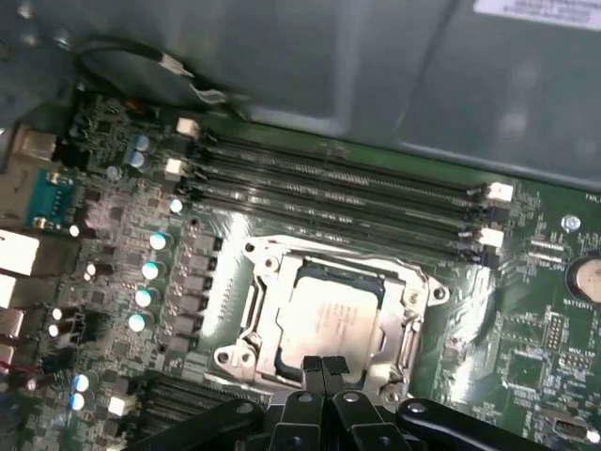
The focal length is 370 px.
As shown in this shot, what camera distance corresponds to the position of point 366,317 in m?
0.174

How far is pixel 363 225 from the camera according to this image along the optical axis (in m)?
0.184

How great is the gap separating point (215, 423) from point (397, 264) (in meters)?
0.114

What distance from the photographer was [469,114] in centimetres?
13.5

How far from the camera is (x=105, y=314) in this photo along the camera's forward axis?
0.639 feet

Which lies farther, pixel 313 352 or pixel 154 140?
pixel 154 140

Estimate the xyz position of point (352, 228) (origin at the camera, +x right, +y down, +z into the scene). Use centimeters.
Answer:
(2.7, -0.1, 18.4)

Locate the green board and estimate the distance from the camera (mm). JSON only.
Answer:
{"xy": [526, 330], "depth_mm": 175}

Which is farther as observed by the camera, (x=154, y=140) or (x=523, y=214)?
(x=154, y=140)

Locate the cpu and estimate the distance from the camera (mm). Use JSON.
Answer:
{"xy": [330, 317], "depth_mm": 176}

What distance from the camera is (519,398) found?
173mm

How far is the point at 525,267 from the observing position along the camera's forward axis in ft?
0.580

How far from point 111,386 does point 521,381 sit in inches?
7.99

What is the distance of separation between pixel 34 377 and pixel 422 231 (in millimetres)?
206

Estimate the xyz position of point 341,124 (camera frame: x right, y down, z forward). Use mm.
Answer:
(20, -51, 178)

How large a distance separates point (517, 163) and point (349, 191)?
0.078 metres

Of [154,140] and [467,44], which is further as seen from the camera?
[154,140]

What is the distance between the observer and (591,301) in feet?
0.558

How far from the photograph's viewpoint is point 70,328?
190 mm
